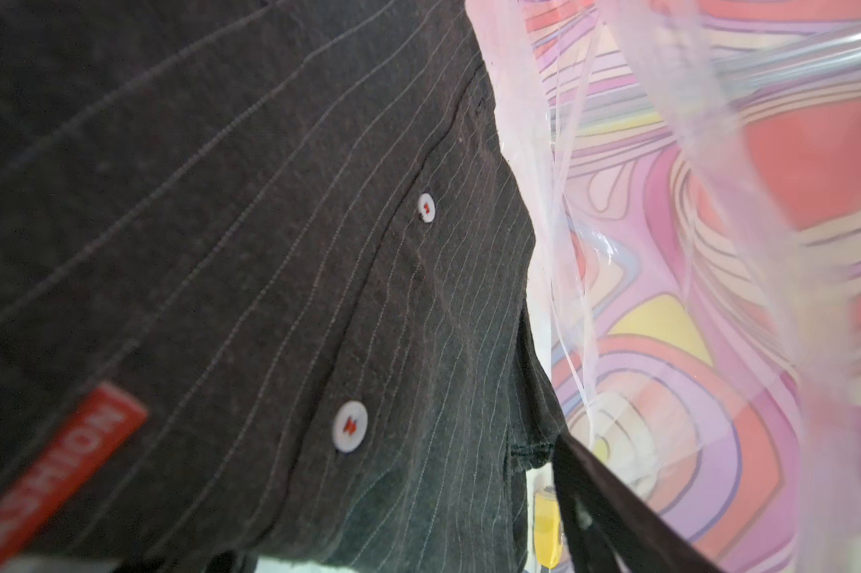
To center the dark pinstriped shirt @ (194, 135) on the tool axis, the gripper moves 3.6 cm left and 8.1 cm up.
